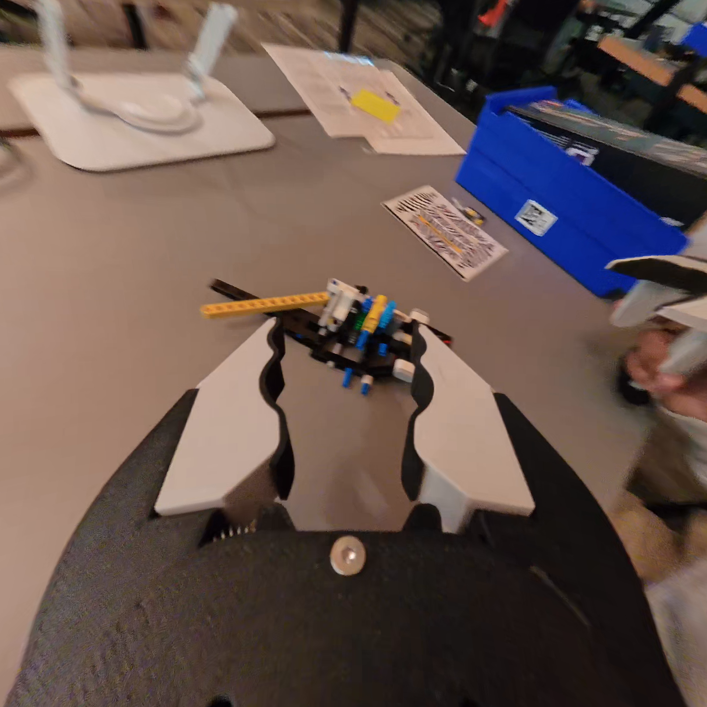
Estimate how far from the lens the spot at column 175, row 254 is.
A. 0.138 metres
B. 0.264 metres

B

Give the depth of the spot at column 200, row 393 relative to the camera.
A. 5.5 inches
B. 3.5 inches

B

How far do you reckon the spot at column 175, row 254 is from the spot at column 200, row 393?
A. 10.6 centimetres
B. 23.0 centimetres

B

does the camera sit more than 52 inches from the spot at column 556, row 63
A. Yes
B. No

A

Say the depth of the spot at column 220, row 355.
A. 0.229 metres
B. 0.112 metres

A

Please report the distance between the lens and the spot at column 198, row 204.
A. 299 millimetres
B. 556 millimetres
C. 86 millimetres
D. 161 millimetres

A

